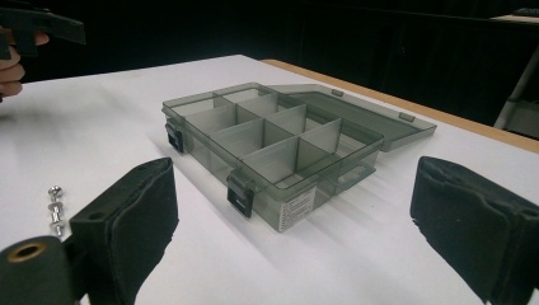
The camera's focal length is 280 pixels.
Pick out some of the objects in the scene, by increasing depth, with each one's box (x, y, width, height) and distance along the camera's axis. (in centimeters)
silver metal screw: [48, 186, 17, 50], 19.9 cm
clear gray plastic organizer box: [163, 83, 273, 148], 23.6 cm

